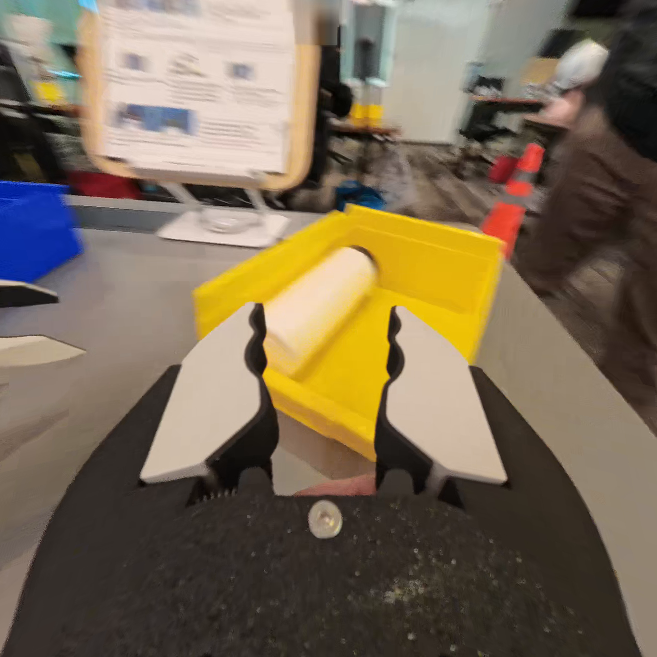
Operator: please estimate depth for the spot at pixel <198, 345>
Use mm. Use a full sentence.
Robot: From the lens, the spot at pixel <198, 345> is about 96 mm away.
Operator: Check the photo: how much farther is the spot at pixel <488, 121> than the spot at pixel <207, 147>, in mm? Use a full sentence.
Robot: Seen from the camera, the spot at pixel <488, 121> lies further off than the spot at pixel <207, 147> by about 3185 mm.
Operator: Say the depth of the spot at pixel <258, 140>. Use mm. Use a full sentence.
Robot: In this image, the depth of the spot at pixel <258, 140> is roughly 421 mm.
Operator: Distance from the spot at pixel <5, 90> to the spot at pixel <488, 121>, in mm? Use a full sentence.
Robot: The spot at pixel <488, 121> and the spot at pixel <5, 90> are 4646 mm apart.
